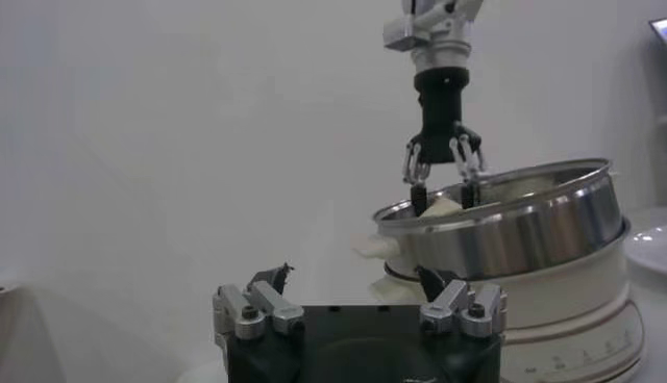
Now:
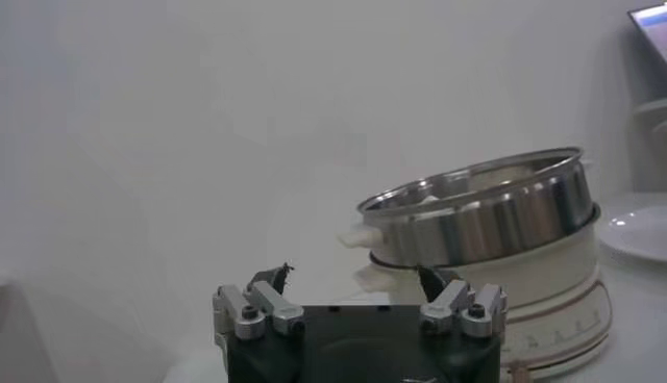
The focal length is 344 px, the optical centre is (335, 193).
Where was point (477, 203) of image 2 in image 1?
[499, 215]
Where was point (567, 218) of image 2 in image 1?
[595, 232]
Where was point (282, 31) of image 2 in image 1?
[298, 41]
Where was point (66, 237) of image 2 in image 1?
[79, 243]
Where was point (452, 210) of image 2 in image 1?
[472, 222]
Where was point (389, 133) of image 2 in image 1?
[403, 143]
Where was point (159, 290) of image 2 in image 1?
[170, 298]
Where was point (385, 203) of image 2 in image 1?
[400, 213]
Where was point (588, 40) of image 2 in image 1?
[607, 50]
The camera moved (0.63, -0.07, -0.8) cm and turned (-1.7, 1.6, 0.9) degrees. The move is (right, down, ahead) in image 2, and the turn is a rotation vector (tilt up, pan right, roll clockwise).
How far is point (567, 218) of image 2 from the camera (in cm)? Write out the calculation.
In image 1: (595, 232)
Lens distortion: small
With the camera's turn undone = (595, 232) rotated by (1.7, -1.6, -0.9) degrees = (580, 217)
Disparity in x = 580 - 567 = 13 px
Pixels from centre = 580 - 335 = 245 px
Depth = (focal length * move right - pixels from centre * move ahead) / disparity = (344 * 0.63 - 245 * (-0.8)) / 13 = (216.72 - (-196)) / 13 = 412.72 / 13 = 31.7 cm
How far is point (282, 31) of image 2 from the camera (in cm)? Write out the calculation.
In image 1: (298, 41)
Lens distortion: small
With the camera's turn undone = (298, 41) rotated by (1.7, -1.6, -0.9) degrees = (285, 29)
Disparity in x = 285 - 282 = 3 px, too small to triangulate
Depth ~ 71.6 cm
